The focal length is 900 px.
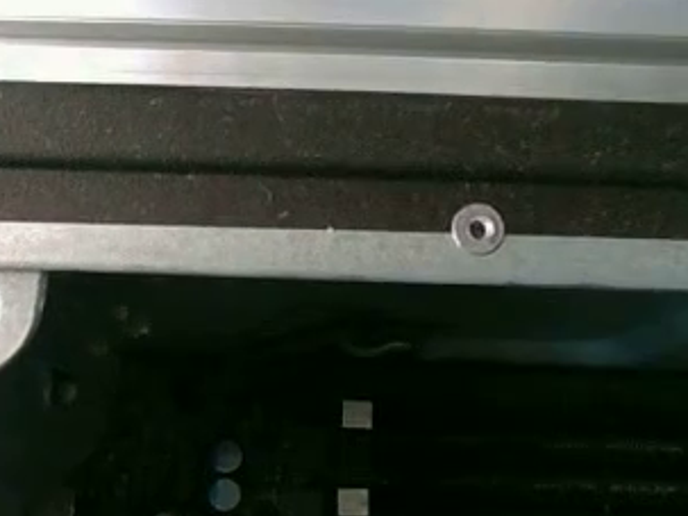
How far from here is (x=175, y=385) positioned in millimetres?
229

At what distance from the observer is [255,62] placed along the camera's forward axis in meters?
0.274

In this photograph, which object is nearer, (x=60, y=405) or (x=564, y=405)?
(x=60, y=405)

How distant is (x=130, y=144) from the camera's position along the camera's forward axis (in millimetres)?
86

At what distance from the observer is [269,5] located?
0.279 m

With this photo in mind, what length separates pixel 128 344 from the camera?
8.58 inches

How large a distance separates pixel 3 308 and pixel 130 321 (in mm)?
94

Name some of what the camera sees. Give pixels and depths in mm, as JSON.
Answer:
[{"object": "case wall", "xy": [434, 132], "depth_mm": 88}]

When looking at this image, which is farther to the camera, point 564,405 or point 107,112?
point 564,405

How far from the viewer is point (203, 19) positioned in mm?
277

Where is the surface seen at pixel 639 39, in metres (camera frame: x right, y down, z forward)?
(0.091, -0.067, 0.282)

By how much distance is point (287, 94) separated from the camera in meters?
0.088

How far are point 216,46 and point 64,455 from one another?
0.152 m

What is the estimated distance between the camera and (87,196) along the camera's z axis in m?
0.086

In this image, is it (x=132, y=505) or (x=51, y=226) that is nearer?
(x=51, y=226)

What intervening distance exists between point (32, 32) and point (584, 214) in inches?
9.03

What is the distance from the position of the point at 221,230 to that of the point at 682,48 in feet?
0.772

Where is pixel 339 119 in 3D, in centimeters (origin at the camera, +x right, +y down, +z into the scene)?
(-0.1, -1.3, 8.8)
